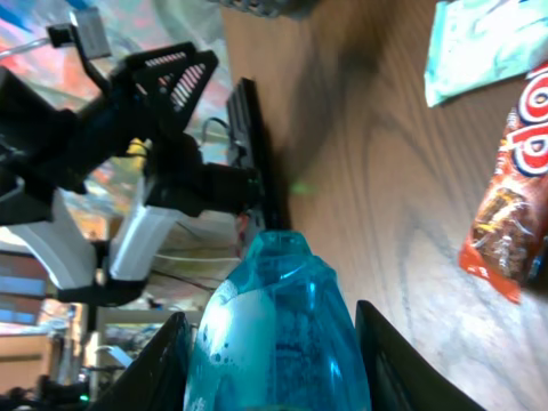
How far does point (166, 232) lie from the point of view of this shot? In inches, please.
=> 19.4 in.
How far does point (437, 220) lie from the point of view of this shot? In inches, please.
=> 11.4 in.
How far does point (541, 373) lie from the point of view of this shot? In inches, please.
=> 8.7 in.
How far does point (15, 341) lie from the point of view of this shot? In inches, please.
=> 101.5 in.
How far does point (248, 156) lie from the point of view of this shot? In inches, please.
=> 20.4 in.
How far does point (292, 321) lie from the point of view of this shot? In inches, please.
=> 3.0 in.
